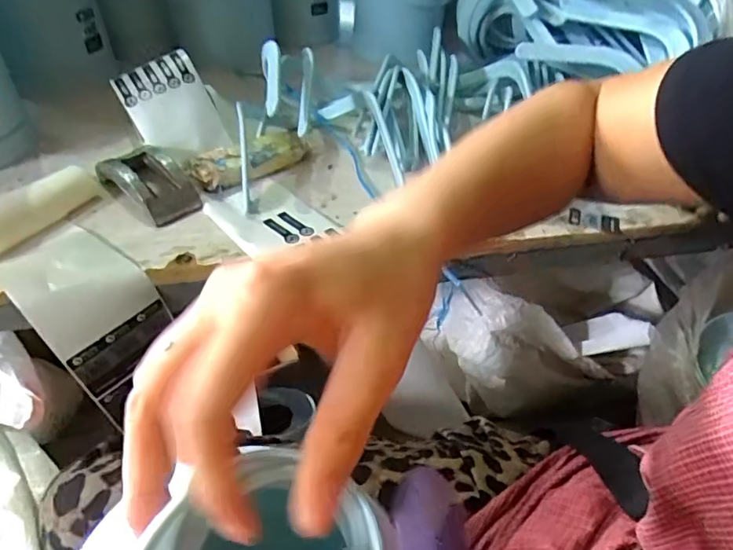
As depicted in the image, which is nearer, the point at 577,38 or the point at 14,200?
the point at 14,200

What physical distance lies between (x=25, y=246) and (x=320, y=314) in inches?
18.04

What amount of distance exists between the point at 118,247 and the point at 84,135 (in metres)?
0.249

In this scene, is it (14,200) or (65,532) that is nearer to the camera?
(65,532)

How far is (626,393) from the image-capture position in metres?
0.892

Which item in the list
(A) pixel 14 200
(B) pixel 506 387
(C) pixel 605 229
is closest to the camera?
(A) pixel 14 200

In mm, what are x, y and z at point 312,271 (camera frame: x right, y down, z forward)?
(-19, -1, 188)

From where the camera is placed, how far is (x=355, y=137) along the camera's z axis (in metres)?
0.683

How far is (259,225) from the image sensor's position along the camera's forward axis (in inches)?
22.07

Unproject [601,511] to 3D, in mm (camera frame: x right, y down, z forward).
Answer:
(160, 161, 362)

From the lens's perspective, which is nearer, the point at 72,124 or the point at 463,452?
the point at 463,452

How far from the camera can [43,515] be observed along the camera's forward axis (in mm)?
398

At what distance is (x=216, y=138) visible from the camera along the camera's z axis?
0.684 m

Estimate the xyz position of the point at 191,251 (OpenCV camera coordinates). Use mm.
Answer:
(-175, -24, 532)

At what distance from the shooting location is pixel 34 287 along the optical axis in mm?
460

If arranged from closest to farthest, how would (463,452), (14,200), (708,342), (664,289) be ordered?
1. (463,452)
2. (14,200)
3. (708,342)
4. (664,289)

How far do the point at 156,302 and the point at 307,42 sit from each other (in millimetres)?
590

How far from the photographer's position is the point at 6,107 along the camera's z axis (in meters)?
0.608

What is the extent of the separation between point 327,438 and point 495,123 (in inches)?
9.89

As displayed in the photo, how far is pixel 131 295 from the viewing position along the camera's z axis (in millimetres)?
500

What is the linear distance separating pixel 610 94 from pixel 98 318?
0.453m

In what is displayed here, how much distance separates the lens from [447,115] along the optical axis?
2.213ft

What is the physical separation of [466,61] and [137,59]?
0.628m
